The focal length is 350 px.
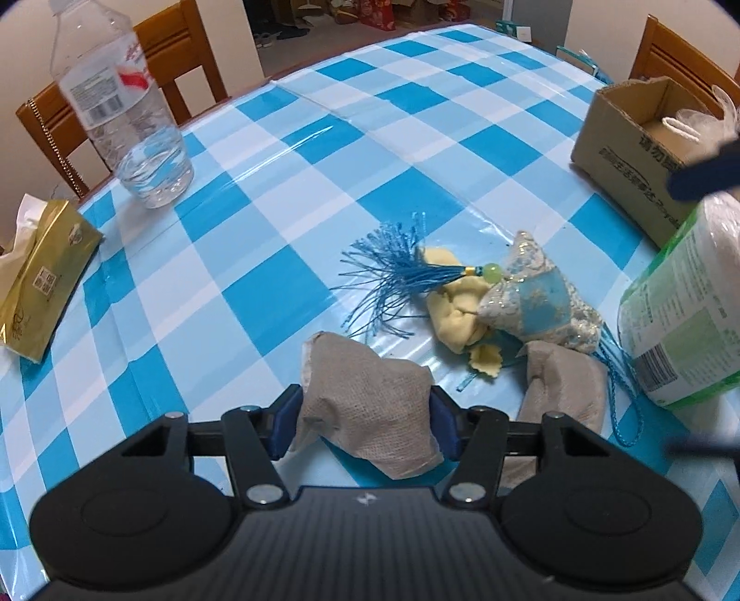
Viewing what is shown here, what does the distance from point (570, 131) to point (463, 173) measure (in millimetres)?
159

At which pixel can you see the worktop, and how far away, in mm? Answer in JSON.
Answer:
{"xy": [278, 194], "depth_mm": 249}

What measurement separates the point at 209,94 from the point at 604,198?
1.97 metres

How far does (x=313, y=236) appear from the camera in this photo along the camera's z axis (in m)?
0.23

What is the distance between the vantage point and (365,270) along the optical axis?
0.21 metres

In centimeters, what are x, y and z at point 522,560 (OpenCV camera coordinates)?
(2.5, 3.9, 3.9)

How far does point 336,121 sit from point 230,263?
173mm

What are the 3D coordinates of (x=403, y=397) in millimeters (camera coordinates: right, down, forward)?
(16, 37, 143)

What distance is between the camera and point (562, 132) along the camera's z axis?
273 millimetres

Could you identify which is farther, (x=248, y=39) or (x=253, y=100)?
(x=248, y=39)

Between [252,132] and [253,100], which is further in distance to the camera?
[253,100]

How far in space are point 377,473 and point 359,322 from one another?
0.276 ft

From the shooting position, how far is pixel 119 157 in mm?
199

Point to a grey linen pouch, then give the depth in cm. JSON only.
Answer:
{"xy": [370, 407], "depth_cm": 14.0}

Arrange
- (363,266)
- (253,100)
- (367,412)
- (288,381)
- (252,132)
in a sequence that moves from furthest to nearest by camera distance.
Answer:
(253,100)
(252,132)
(363,266)
(288,381)
(367,412)

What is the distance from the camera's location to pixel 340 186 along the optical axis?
24.8 cm

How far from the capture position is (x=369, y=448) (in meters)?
0.14

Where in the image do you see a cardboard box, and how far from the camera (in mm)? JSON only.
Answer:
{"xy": [638, 139], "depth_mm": 168}

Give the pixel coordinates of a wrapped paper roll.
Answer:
(685, 319)

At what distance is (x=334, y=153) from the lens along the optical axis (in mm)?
267

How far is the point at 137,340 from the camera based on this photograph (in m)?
0.20
